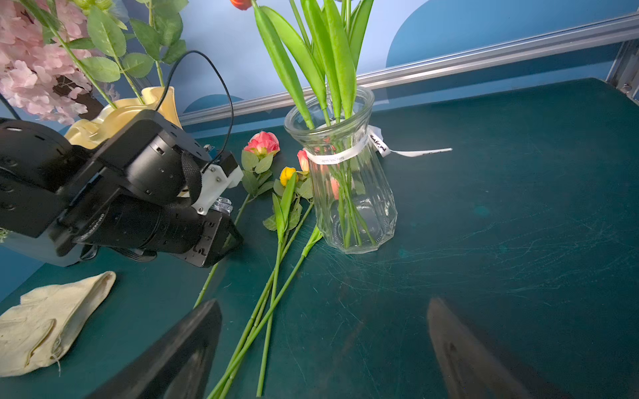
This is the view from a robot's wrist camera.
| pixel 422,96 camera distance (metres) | 0.53 |
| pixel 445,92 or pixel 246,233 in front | pixel 246,233 |
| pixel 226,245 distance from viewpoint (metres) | 0.34 |
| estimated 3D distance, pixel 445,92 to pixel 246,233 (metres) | 0.52 |
